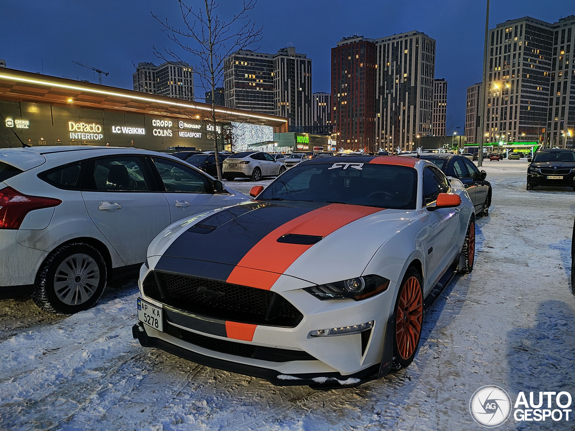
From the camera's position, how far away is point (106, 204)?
12.7ft

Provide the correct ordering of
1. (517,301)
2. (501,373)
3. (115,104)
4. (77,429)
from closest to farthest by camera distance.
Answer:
(77,429) → (501,373) → (517,301) → (115,104)

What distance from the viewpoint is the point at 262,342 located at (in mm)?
2109

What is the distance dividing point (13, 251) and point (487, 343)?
13.1ft

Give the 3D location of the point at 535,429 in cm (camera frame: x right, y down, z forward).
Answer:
(140, 121, 217)

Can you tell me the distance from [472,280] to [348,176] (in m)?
2.28

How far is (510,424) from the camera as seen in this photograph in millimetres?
2211

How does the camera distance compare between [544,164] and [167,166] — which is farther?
[544,164]

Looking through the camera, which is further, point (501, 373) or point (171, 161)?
point (171, 161)

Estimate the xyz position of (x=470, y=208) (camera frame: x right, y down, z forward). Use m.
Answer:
(2.43, -0.09, 5.09)

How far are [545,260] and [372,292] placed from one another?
454 centimetres

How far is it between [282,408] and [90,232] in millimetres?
2517

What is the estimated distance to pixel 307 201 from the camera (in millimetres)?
3562

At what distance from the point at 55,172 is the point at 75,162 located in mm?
249

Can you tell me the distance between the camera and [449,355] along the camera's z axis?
294 centimetres

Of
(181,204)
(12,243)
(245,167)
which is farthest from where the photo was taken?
(245,167)

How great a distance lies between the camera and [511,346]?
3053 millimetres

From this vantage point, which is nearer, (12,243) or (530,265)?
(12,243)

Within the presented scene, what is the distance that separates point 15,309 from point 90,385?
1893mm

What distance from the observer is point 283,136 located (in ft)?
201

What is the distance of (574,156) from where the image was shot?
15.4 m

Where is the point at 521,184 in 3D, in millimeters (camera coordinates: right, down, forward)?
(10932, -1457, 17906)

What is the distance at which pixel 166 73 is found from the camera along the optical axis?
33.9 m
